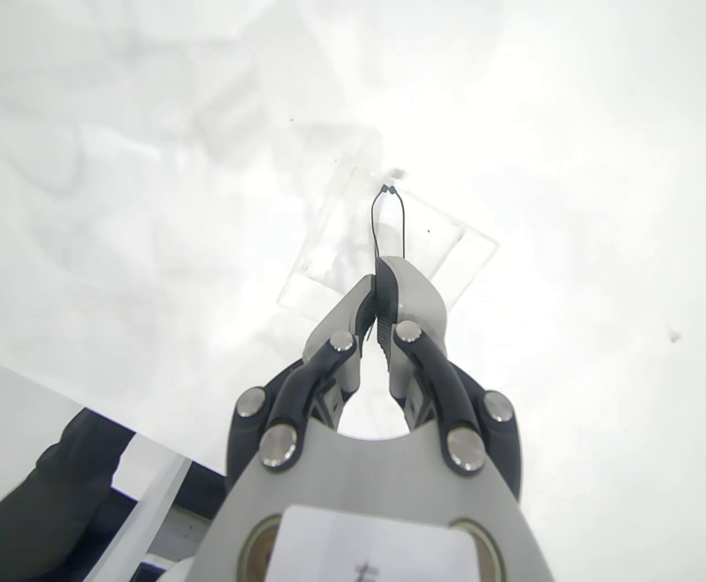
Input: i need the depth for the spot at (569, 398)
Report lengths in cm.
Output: Approx. 22.0 centimeters.
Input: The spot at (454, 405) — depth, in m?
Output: Approx. 0.065 meters.
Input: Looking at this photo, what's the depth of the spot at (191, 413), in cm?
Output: Approx. 23.4 centimeters.
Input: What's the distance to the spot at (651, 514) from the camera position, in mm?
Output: Approx. 278 millimeters.
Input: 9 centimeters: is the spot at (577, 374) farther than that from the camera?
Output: Yes.
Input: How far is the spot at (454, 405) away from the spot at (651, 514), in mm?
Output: Approx. 441 millimeters.
